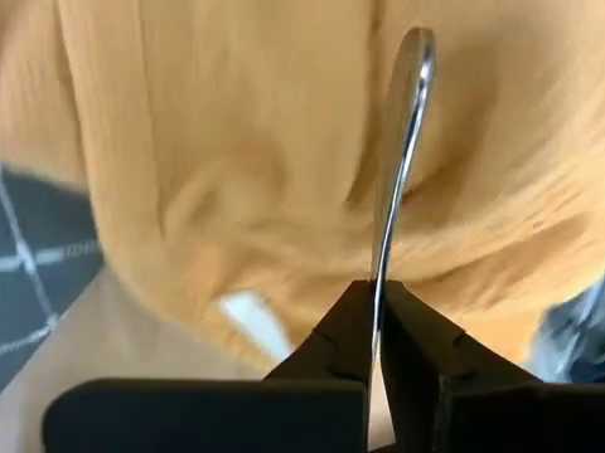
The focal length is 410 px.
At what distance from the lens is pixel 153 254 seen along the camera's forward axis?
12.9cm

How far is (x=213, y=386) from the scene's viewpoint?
0.036 meters

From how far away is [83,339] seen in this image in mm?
150

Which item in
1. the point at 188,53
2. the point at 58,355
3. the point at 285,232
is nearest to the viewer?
the point at 188,53

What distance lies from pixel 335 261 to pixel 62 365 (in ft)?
0.353

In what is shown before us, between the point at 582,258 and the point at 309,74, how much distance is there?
11.3 cm

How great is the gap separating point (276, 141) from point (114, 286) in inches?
3.08

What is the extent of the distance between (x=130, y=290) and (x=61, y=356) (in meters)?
0.045

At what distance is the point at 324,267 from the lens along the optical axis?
0.135 m

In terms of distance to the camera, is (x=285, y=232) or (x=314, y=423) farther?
(x=285, y=232)

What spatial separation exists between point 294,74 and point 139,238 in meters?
0.066

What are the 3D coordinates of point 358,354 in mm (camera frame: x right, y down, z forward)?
(9, 21, 66)

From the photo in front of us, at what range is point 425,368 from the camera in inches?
2.45

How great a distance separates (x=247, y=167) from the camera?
0.117 meters

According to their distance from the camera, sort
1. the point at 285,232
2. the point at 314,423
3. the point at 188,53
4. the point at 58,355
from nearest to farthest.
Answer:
the point at 314,423 < the point at 188,53 < the point at 285,232 < the point at 58,355

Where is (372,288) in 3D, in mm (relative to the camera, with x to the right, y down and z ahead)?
(17, 15, 98)

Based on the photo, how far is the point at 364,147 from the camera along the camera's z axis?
108 millimetres

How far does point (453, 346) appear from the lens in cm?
6.7

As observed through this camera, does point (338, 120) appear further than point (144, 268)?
No

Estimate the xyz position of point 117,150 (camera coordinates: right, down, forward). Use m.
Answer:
(-0.048, -0.020, 0.108)

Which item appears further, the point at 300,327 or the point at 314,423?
the point at 300,327

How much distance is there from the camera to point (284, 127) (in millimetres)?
109

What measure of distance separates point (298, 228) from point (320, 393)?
93 mm
